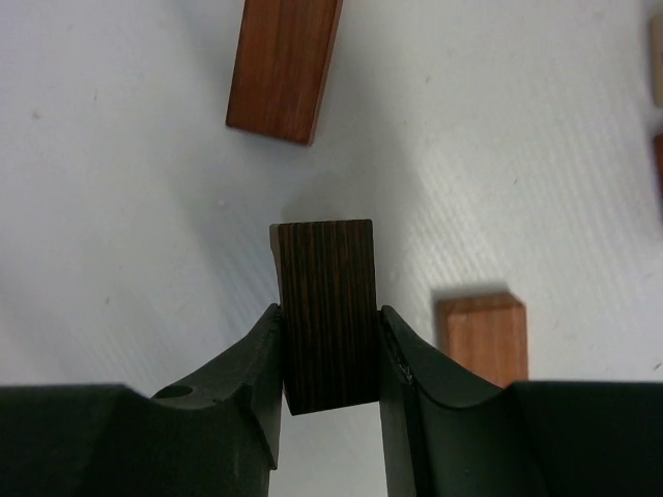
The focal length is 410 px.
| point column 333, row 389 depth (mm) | 126 |
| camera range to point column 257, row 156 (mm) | 150 |
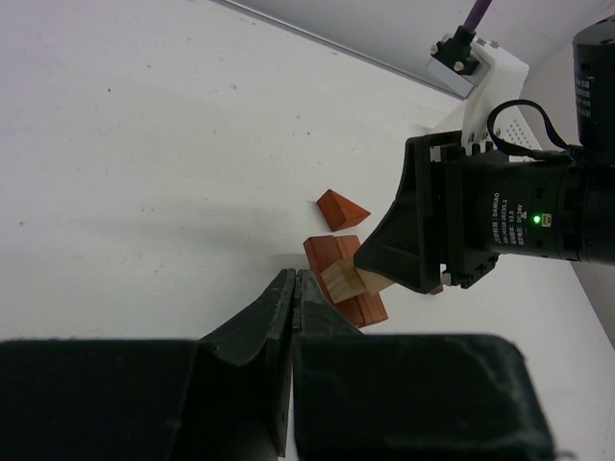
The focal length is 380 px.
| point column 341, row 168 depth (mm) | 477 |
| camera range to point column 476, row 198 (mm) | 215 |
